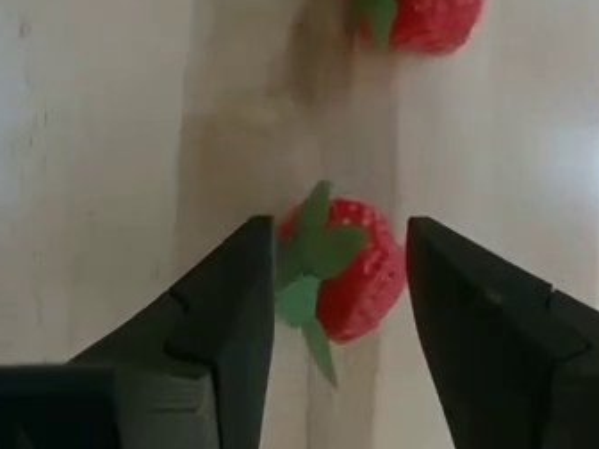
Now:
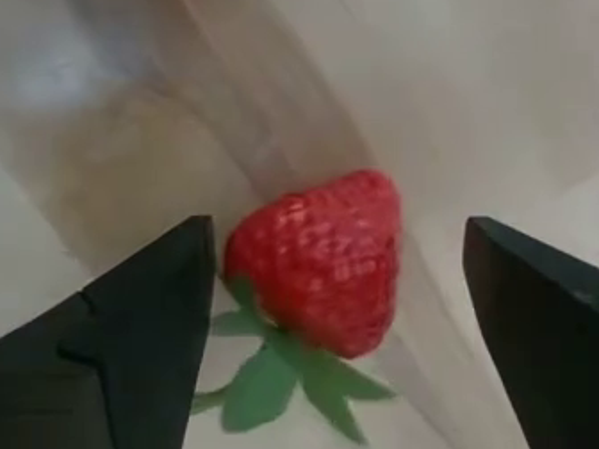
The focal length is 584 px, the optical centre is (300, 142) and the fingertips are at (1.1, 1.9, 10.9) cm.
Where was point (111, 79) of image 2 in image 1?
[285, 73]
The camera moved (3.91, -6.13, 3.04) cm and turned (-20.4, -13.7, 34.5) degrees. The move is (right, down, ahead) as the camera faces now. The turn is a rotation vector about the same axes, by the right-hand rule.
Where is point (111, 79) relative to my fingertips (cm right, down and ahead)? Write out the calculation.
Same point in image 1: (285, 73)
Lens distortion: small
Without the rotation = (285, 73) rotated by (20.4, 13.7, -34.5) degrees = (317, -167)
Shift in y = -167 − 79 = -246 px
Pixels from centre = -167 − 142 = -309 px
Depth = (focal length × move down − pixels from centre × move ahead) / shift = (584 × (-6.13) − (-309) × 3.04) / (-246) = (-3579.92 − (-939.36)) / (-246) = -2640.56 / (-246) = 10.7 cm
Right of the camera = (x − centre x) × depth / focal length = (111 − 300) × 10.7 / 584 = -3.5 cm
Down from the camera = (y − centre y) × depth / focal length = (79 − 142) × 10.7 / 584 = -1.2 cm
From the fingertips = (right, down, depth) − fingertips = (-3.5, -1.2, 10.7) − (1.1, 1.9, 10.9) = (-4.6, -3.1, -0.2) cm
Between the fingers? no
